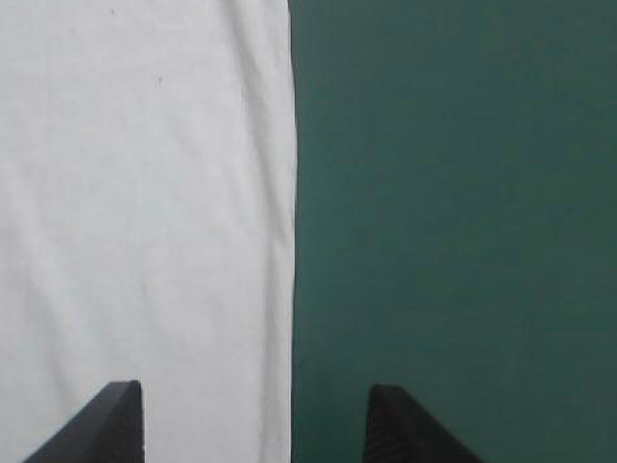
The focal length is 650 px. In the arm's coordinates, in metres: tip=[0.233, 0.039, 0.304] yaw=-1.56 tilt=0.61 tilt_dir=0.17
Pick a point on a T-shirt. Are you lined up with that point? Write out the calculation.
T-shirt: pixel (53, 197)
Where the gripper would land, going straight down: (291, 420)
Gap right in the picture ≈ -0.136 m
Gap up in the picture ≈ 0.120 m
Picture right, in the arm's axes = (cos(yaw), sin(yaw)) = (cos(-1.56), sin(-1.56)) = (0.011, -1.000)
Picture up, in the arm's axes = (-sin(yaw), cos(yaw)) = (1.000, 0.011)
Move = gap right * picture right + gap up * picture up = -0.136 * (0.011, -1.000) + 0.120 * (1.000, 0.011) = (0.119, 0.137) m
Goal = tip + move = (0.233, 0.039) + (0.119, 0.137) = (0.352, 0.176) m
Length of the move = sqrt(0.119^2 + 0.137^2) = 0.181 m
Lined up (within 0.02 m)? 0.181 >= 0.02, so no
